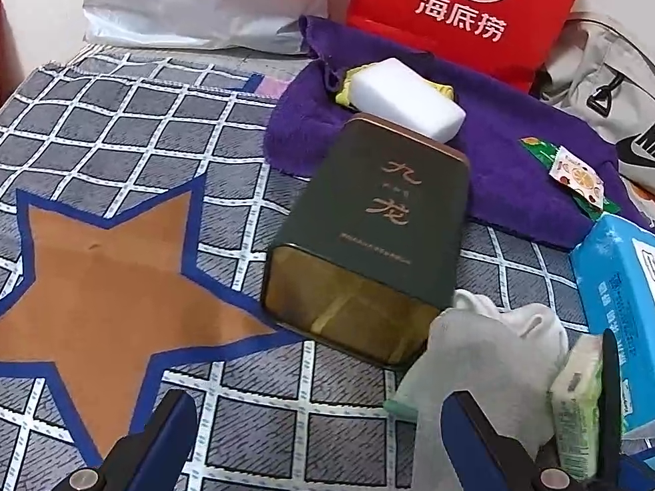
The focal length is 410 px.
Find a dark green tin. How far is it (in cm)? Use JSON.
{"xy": [379, 234], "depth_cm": 17.0}
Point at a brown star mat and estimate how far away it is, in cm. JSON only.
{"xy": [106, 294], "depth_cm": 19.1}
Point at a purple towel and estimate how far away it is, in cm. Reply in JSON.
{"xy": [519, 168], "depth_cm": 34.2}
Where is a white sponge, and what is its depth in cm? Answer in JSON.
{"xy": [406, 101], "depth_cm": 27.2}
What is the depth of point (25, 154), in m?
0.230
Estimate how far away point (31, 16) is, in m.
0.416
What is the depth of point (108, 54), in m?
0.305
